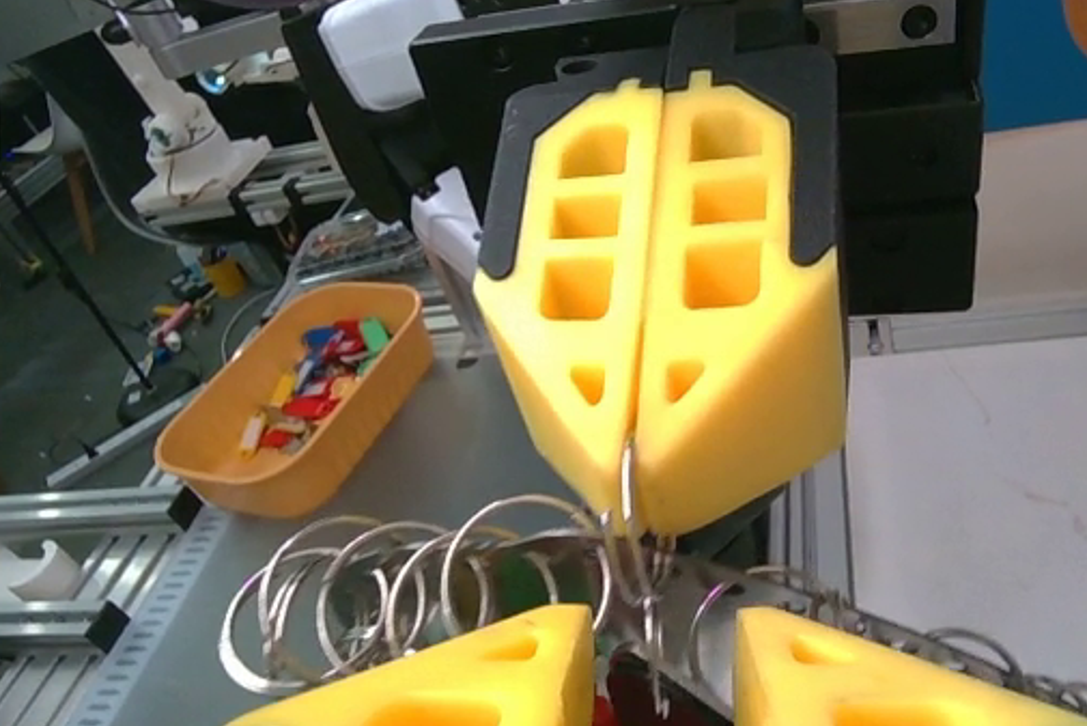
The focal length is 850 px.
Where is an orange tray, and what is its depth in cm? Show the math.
Pixel: (227, 451)
Edge pixels: (211, 503), (409, 288)
Size in pixels = sqrt((409 - 211)**2 + (503 - 288)**2) = 292 px
True size ~ 24.9 cm
Depth = focal length * true size / size in pixels = 850 * 24.9 / 292 = 72.5 cm
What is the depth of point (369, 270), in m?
0.917
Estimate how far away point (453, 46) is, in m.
0.149
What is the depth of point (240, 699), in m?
0.572
